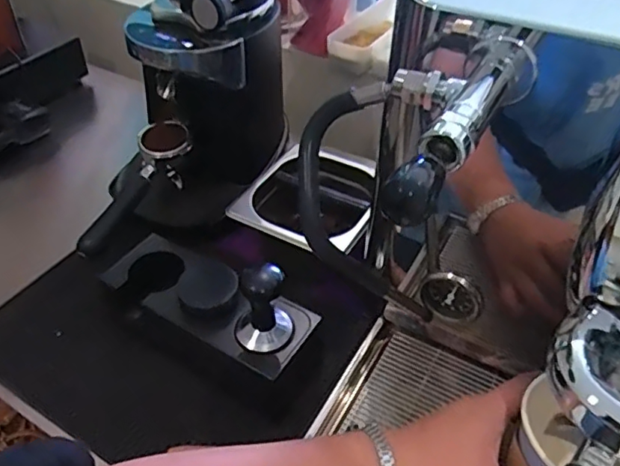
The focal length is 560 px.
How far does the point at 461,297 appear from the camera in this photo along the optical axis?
1.605 feet

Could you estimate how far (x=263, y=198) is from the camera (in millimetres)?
732

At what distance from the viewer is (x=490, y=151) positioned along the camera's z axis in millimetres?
616

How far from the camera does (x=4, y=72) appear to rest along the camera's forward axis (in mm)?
971

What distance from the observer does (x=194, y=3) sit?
61.5 centimetres

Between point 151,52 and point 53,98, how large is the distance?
53.2 centimetres

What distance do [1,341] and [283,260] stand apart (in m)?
0.364

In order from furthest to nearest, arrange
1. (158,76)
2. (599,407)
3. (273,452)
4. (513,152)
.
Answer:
(513,152)
(158,76)
(273,452)
(599,407)

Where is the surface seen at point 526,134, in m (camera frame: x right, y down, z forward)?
(0.329, -0.150, 0.864)

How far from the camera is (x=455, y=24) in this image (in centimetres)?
38.3

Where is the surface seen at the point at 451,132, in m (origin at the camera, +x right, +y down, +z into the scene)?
(0.072, -0.051, 0.286)

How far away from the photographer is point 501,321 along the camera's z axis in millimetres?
550

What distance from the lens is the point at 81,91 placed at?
112.5 centimetres

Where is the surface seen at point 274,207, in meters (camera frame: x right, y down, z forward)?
(-0.048, -0.035, 0.748)

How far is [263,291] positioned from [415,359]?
15.3 centimetres

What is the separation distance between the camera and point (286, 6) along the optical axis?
103.4cm

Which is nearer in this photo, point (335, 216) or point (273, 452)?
point (273, 452)

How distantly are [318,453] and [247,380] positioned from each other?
241 millimetres

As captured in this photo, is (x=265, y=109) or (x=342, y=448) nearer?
(x=342, y=448)

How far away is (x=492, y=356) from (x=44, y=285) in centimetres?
52.7

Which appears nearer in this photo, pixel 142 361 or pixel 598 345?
pixel 598 345

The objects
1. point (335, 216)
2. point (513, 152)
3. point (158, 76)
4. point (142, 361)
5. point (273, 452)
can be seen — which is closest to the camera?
point (273, 452)

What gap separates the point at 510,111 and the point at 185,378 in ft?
2.006
